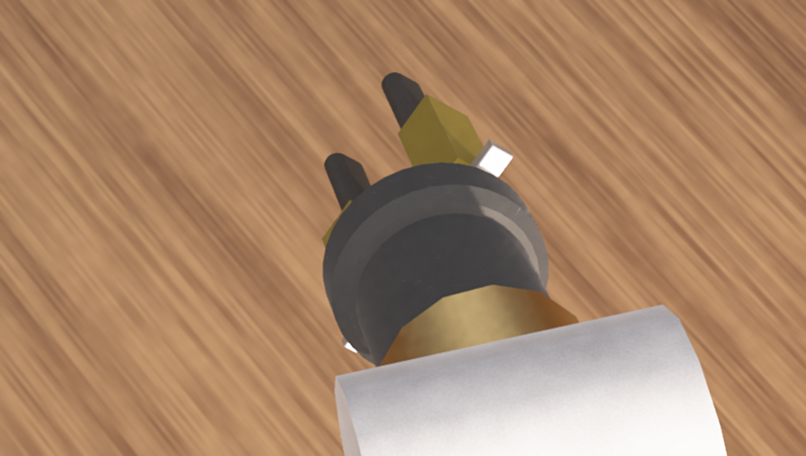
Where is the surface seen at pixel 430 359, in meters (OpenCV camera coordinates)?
(0.009, 0.044, 0.908)

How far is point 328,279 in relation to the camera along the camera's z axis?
40.57 inches

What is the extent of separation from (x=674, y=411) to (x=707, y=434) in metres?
0.01

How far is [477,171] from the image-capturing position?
103.0cm

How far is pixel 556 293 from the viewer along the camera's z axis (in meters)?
1.39

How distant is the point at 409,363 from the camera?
90.9cm

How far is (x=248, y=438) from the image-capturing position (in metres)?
1.35

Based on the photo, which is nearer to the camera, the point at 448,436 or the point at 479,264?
the point at 448,436

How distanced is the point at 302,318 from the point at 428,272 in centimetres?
40.9

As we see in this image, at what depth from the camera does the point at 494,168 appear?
3.416ft

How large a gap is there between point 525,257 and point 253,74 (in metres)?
0.47

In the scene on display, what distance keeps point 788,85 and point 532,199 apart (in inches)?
6.03

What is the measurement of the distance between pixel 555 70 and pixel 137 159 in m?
0.23

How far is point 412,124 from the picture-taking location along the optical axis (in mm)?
1089

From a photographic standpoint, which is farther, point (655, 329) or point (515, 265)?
point (515, 265)

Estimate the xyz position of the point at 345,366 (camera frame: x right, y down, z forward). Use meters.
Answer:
(-0.029, 0.070, 1.370)

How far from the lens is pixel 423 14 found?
1470mm

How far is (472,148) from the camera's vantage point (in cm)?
106.6

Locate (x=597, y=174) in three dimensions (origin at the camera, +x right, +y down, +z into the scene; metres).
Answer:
(0.101, -0.028, 1.421)
